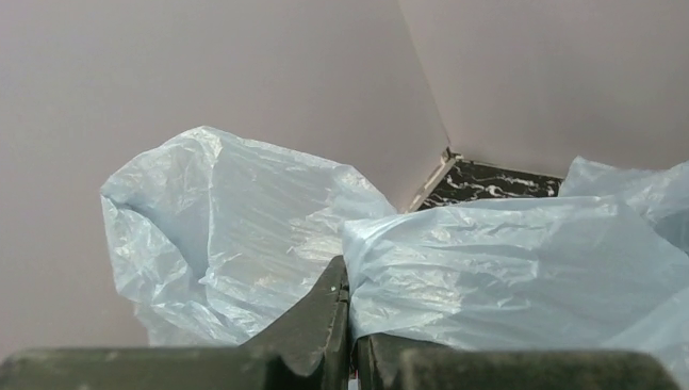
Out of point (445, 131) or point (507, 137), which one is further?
point (445, 131)

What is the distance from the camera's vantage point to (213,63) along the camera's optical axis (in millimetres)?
646

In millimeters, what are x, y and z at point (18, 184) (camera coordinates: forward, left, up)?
(523, 365, 11)

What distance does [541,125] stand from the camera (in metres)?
0.811

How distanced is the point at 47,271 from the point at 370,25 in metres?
0.618

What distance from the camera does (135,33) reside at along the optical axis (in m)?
0.573

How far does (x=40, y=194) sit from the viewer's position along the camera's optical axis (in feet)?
1.769

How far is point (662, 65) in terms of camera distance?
1.980ft

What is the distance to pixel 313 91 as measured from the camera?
767 millimetres

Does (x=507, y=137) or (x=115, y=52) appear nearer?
(x=115, y=52)

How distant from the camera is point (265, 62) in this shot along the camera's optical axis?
0.698 meters

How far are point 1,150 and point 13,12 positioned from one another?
0.477ft

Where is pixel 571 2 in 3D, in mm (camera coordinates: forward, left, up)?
(632, -314, 266)

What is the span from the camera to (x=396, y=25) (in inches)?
33.74

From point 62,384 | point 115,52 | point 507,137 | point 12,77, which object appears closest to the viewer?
point 62,384

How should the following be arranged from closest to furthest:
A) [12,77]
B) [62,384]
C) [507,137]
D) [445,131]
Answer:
[62,384] < [12,77] < [507,137] < [445,131]

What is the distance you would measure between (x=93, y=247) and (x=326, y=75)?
0.436 metres

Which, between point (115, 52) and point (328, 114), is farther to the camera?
point (328, 114)

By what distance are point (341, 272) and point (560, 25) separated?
677mm

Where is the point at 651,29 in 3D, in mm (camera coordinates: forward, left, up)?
(585, -398, 215)

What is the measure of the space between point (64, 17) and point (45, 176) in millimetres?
179

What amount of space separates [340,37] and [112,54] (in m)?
0.361

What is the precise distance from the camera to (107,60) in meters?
0.557
